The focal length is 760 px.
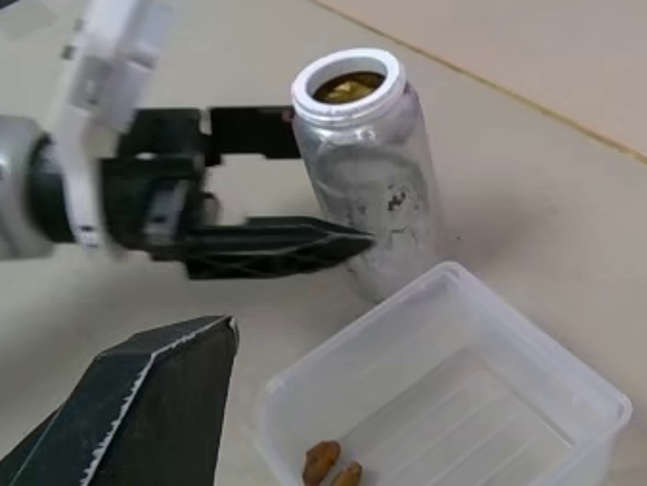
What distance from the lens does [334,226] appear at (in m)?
0.30

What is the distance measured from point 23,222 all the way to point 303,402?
0.438 feet

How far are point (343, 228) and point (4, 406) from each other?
0.18 m

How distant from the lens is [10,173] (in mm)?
307

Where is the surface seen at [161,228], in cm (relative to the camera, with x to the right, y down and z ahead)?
(-5.9, -0.5, 29.1)

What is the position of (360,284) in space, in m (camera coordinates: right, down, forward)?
(0.018, 0.019, 0.350)

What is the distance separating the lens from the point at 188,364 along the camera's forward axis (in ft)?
0.28

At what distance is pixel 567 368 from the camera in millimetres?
257

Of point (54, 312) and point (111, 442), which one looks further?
point (54, 312)

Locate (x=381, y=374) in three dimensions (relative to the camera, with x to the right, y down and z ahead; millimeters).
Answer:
(24, 54, 312)

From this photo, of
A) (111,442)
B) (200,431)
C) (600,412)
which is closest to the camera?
(111,442)

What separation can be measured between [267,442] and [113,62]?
0.484 feet

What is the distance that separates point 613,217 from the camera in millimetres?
344

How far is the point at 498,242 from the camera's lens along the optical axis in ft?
1.16

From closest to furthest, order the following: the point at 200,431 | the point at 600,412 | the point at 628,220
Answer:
the point at 200,431, the point at 600,412, the point at 628,220

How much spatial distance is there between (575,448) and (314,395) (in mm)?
104

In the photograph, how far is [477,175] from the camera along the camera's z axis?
1.274ft

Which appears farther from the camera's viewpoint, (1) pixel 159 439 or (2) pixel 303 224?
(2) pixel 303 224

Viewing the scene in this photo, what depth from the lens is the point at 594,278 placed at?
0.32m

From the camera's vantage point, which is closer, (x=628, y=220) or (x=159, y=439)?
(x=159, y=439)

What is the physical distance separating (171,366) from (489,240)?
29.1 centimetres

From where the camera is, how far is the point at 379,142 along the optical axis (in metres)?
0.29
